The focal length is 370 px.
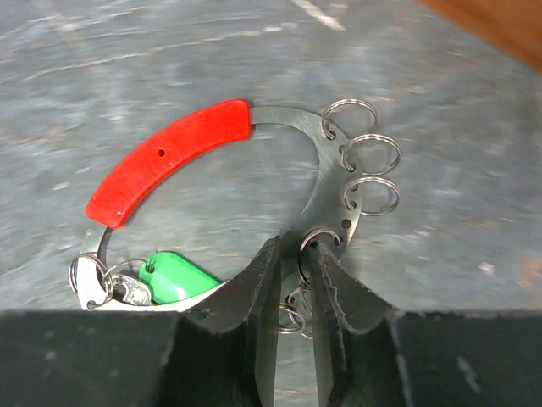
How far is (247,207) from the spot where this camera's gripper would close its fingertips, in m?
0.027

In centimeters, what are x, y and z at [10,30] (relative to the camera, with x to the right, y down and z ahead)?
(-11.2, -7.5, 16.7)

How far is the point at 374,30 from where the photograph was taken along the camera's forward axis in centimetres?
15.3

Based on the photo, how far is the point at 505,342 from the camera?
3.0 cm

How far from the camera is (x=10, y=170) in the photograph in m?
0.168

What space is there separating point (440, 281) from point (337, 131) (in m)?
0.078

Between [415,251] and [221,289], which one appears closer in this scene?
[221,289]

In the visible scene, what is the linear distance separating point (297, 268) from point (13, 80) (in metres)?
0.148

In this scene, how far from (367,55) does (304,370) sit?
0.453 feet

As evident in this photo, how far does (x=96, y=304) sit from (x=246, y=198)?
0.080 m

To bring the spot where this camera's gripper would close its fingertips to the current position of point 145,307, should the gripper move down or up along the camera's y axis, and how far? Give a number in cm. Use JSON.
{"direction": "down", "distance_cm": 2.7}

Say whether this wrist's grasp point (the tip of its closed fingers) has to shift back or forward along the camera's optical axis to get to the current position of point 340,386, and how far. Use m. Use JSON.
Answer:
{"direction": "back", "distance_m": 0.091}

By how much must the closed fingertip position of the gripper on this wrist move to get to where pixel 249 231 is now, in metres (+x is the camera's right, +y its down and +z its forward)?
(-0.019, -0.005, 0.010)

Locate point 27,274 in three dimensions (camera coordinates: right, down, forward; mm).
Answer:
(-106, 31, 168)

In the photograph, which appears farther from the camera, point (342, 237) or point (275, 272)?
point (342, 237)

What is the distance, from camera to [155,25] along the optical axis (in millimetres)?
161

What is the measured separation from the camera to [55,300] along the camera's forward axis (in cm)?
16.7

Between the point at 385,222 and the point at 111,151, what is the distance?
0.122 m

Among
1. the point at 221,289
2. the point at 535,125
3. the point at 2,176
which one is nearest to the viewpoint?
the point at 221,289

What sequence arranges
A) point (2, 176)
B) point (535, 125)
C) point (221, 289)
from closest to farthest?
point (221, 289), point (535, 125), point (2, 176)

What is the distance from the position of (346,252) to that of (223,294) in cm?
8.0

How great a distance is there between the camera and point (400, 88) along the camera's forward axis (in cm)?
15.2

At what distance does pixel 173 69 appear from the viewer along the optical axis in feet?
0.527

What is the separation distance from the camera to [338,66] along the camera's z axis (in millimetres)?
154

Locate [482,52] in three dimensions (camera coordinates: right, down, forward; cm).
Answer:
(9.0, -6.5, 14.9)

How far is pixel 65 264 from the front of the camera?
16.6 centimetres
